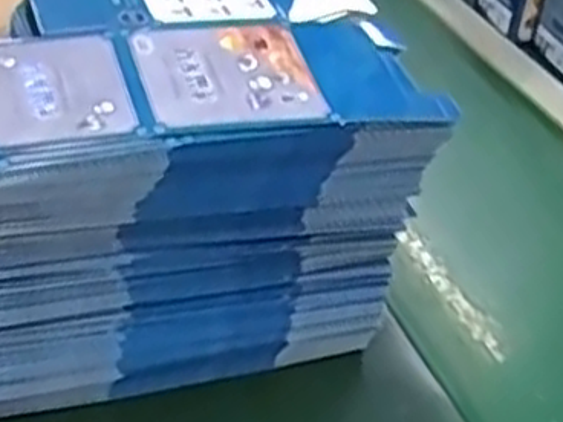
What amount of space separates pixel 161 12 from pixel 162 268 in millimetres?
128

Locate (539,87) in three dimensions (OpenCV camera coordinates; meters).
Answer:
(0.204, -0.097, 0.841)

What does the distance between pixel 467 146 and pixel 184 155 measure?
565 millimetres

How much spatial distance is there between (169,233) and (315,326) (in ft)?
0.366

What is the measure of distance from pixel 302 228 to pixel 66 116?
12.9 cm

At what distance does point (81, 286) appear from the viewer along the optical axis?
488 mm

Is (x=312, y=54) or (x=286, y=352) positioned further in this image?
(x=286, y=352)

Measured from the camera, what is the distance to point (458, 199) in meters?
1.013

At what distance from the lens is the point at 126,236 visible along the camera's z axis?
0.480 metres

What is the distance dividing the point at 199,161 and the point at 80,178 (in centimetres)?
5.3

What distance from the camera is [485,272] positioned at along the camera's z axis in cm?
104.1

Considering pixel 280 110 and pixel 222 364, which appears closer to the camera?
pixel 280 110

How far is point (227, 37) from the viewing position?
506mm

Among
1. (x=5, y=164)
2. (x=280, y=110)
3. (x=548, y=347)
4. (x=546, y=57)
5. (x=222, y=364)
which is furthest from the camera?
(x=548, y=347)

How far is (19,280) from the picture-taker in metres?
0.473

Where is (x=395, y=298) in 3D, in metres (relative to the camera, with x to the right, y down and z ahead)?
(0.066, 0.051, 0.621)

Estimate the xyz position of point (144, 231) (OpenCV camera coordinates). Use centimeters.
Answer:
(-6.3, 0.9, 48.3)

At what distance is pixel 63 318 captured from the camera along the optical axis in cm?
49.4

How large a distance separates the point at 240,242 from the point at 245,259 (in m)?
0.012

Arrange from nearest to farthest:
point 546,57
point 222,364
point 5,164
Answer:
1. point 5,164
2. point 222,364
3. point 546,57

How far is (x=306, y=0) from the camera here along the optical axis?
553 mm

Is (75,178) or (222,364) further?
(222,364)

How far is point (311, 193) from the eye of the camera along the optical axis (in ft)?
1.651
